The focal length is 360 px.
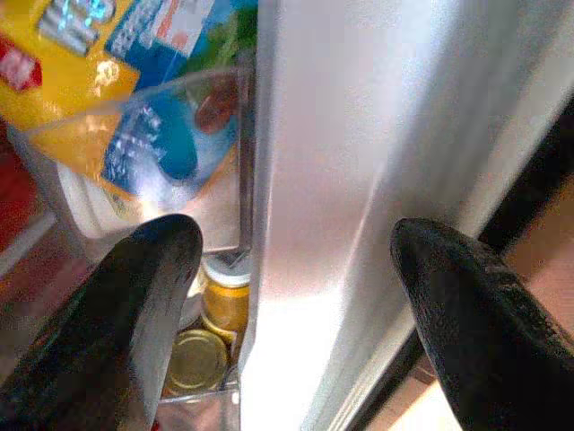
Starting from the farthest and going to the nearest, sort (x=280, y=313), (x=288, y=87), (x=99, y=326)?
(x=280, y=313)
(x=288, y=87)
(x=99, y=326)

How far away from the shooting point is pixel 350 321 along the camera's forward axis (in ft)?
0.446

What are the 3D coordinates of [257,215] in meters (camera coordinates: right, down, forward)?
(-0.009, 0.001, 0.110)

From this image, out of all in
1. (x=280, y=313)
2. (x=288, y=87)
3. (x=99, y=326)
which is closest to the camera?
(x=99, y=326)

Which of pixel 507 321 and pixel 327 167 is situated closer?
pixel 507 321

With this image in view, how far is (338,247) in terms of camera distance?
0.112 metres

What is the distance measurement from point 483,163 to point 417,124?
18mm

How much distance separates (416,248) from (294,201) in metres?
0.034

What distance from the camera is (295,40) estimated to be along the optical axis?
0.246ft

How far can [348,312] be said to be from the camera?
0.133 m

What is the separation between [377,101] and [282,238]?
4.8 centimetres

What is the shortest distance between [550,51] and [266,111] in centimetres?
5.8

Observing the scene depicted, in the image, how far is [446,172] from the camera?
0.091 metres

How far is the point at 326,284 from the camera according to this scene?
123 millimetres

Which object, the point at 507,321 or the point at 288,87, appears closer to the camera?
the point at 507,321

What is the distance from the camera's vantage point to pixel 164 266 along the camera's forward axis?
0.074m

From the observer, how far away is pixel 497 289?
0.063 meters

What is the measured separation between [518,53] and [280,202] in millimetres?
63

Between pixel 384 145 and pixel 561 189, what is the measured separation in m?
0.041

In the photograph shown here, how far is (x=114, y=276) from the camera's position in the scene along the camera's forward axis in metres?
0.067

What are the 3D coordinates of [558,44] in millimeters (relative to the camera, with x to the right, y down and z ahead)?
(50, -31, 67)

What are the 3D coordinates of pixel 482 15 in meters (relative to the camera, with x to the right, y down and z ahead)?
(0.039, -0.039, 0.071)
